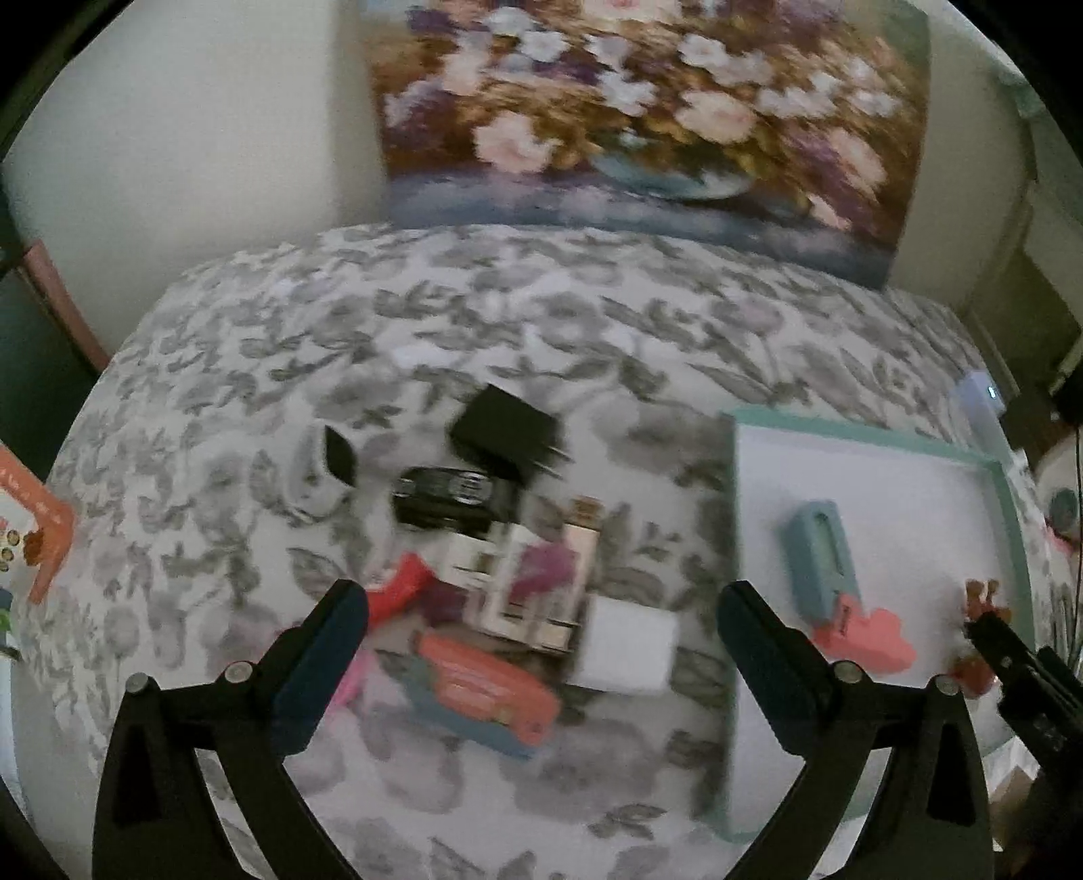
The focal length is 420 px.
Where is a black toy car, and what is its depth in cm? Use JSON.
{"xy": [447, 501], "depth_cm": 20.5}
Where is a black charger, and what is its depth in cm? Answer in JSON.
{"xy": [505, 429], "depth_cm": 22.4}
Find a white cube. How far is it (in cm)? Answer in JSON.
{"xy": [627, 644], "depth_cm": 16.1}
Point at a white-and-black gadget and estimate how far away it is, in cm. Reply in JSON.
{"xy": [318, 474], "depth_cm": 21.4}
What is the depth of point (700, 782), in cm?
14.7
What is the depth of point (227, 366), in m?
0.316
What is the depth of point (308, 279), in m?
0.377
